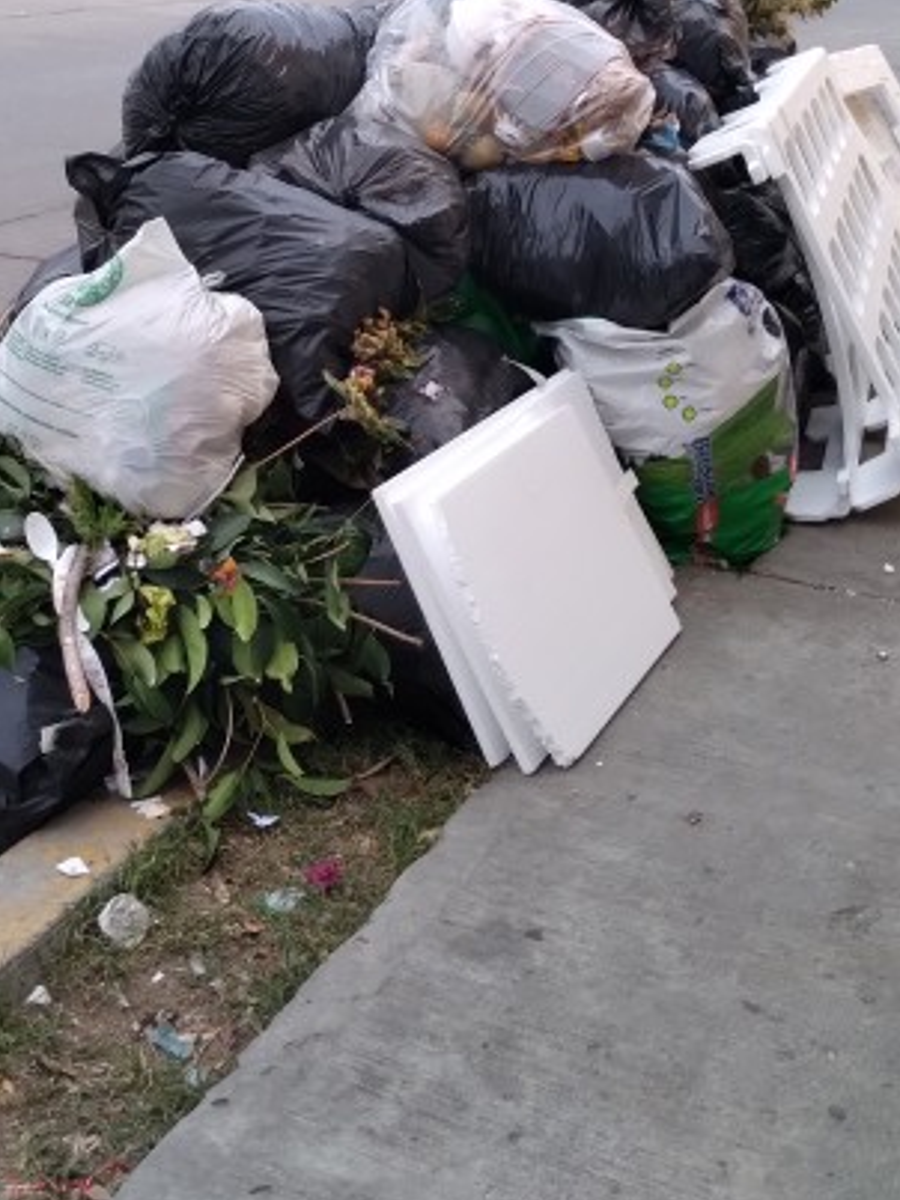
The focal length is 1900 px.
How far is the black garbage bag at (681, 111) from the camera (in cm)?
512.5
